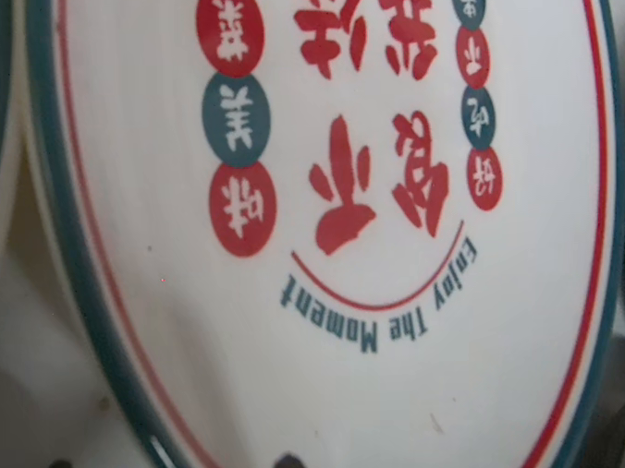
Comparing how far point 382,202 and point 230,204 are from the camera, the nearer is point 230,204.
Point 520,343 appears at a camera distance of 7.6 inches.
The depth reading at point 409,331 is 6.5 inches.
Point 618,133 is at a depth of 8.8 inches.
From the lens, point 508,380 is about 7.3 inches away.
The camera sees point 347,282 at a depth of 5.9 inches.
